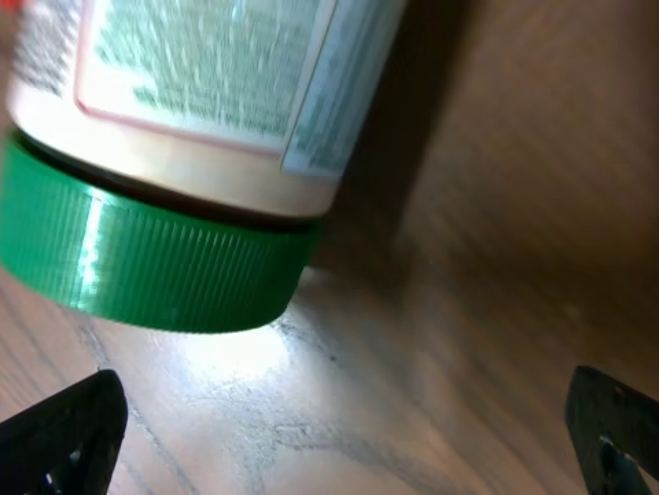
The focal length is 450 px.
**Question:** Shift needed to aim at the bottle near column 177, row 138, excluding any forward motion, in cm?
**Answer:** 2.4 cm to the left, 5.8 cm up

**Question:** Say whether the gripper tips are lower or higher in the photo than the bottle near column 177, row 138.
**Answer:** lower

